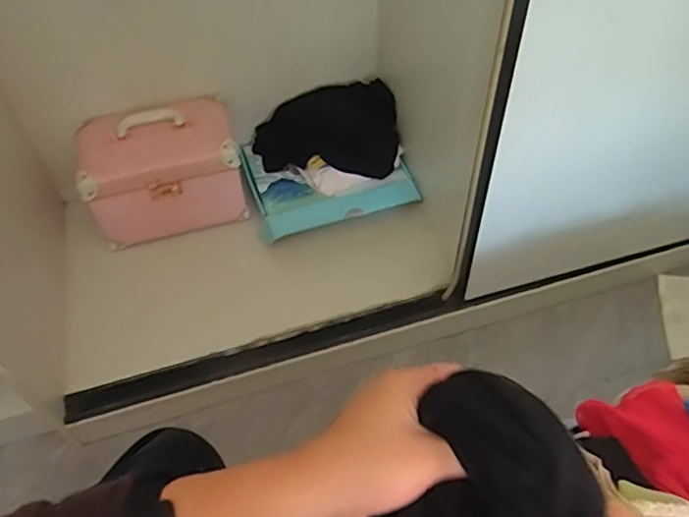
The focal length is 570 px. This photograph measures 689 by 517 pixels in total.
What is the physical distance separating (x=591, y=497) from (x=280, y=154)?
115.2cm

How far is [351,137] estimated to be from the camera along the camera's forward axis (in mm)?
1321

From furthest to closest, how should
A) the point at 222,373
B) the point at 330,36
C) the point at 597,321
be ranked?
the point at 330,36 → the point at 597,321 → the point at 222,373

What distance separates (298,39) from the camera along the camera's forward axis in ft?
4.33

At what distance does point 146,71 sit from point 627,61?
2.974 ft

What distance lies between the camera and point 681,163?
106.7cm

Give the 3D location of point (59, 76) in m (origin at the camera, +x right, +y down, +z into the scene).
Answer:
(-0.527, -0.337, 1.060)

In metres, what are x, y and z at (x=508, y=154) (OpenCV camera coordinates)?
(0.298, -0.188, 1.040)

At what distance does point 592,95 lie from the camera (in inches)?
39.02

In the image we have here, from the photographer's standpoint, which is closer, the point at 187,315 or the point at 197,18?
the point at 197,18

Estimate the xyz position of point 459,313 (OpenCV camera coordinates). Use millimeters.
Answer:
(235, 111, 1167)

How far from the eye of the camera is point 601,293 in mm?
1259

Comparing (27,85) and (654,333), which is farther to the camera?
(654,333)

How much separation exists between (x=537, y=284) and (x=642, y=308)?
0.25m

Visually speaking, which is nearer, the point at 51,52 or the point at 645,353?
the point at 51,52

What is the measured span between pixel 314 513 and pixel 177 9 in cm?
105.0

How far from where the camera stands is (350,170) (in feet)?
4.26

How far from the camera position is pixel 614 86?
981 millimetres

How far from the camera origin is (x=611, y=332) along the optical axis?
119.1cm

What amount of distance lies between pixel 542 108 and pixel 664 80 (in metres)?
0.20

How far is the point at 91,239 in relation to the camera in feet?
4.03

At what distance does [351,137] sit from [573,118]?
0.50 meters

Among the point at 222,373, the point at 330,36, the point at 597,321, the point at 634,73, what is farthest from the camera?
the point at 330,36
